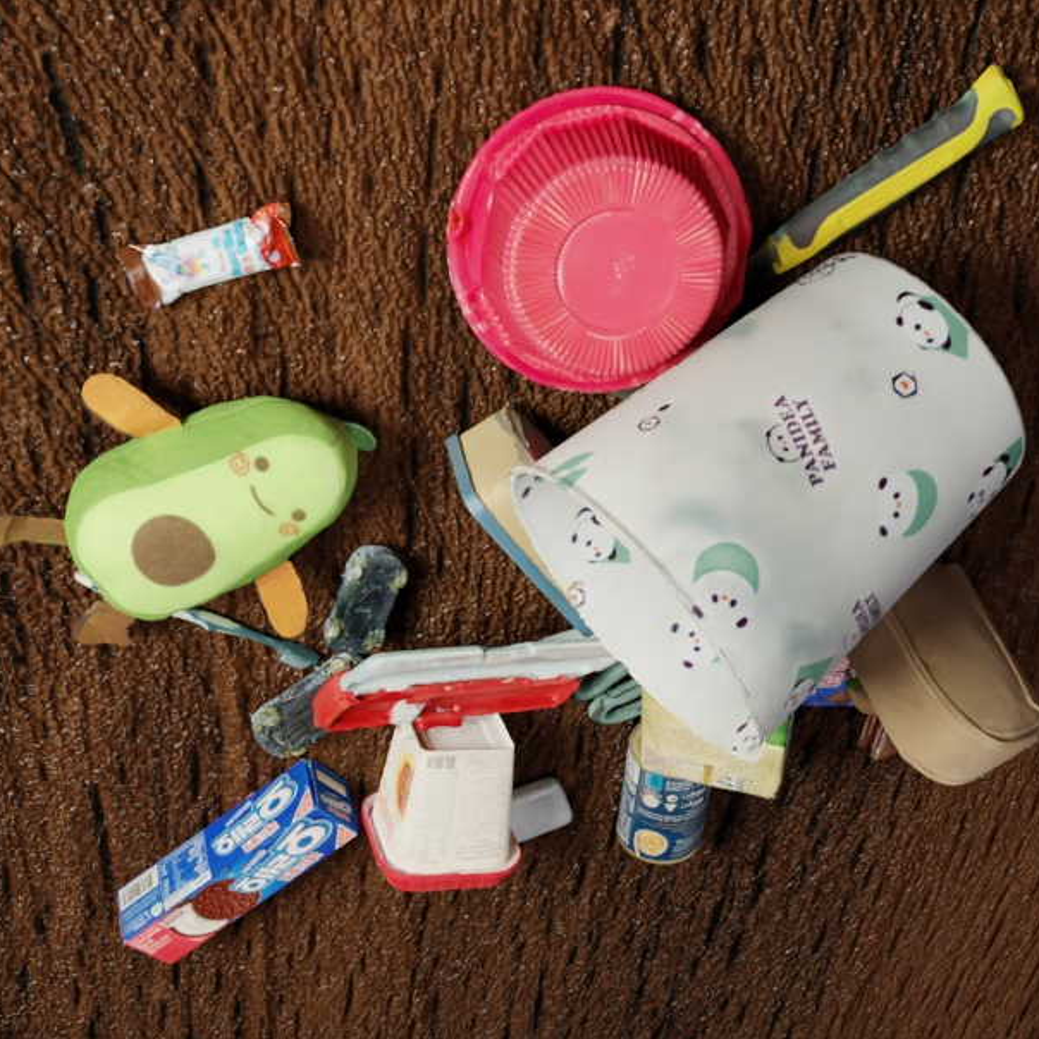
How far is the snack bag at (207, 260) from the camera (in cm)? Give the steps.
Opposite edges: (130, 281), (290, 233)
Real size ~ 9.9 cm
Apparent size = sqrt((290 - 130)**2 + (281 - 233)**2) = 167 px
Focal length ~ 1580 px
Depth = focal length * real size / apparent size = 1580 * 9.9 / 167 = 93.7 cm
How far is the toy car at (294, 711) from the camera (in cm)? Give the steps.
Opposite edges: (253, 738), (359, 660)
Real size ~ 9.9 cm
Apparent size = sqrt((359 - 253)**2 + (738 - 660)**2) = 132 px
Depth = focal length * real size / apparent size = 1580 * 9.9 / 132 = 118.5 cm
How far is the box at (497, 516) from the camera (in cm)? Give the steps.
Opposite edges: (509, 406), (580, 631)
Real size ~ 16.4 cm
Apparent size = sqrt((580 - 509)**2 + (631 - 406)**2) = 236 px
Depth = focal length * real size / apparent size = 1580 * 16.4 / 236 = 109.8 cm
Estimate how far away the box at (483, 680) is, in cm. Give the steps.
Opposite edges: (312, 699), (615, 663)
Real size ~ 22.1 cm
Apparent size = sqrt((615 - 312)**2 + (699 - 663)**2) = 305 px
Depth = focal length * real size / apparent size = 1580 * 22.1 / 305 = 114.5 cm
